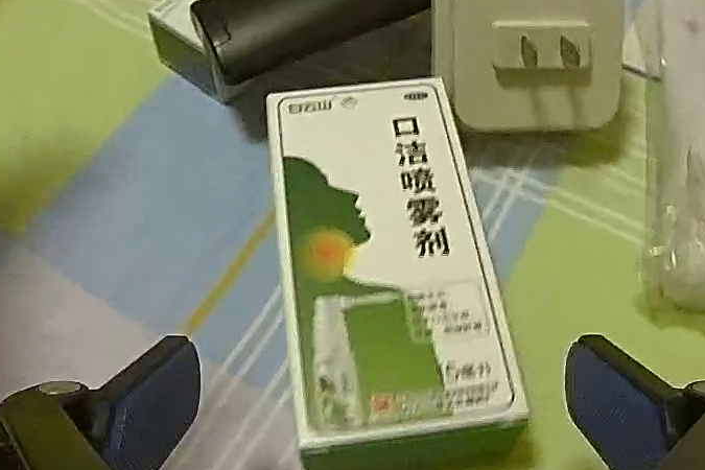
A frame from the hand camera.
The black remote control at pixel (262, 24) and the green-and-white medicine box at pixel (402, 354) are 12 cm apart.
The green-and-white medicine box at pixel (402, 354) has a width of 5 cm.
In this photo, of the black remote control at pixel (262, 24) and the green-and-white medicine box at pixel (402, 354), the one closer to the camera is the green-and-white medicine box.
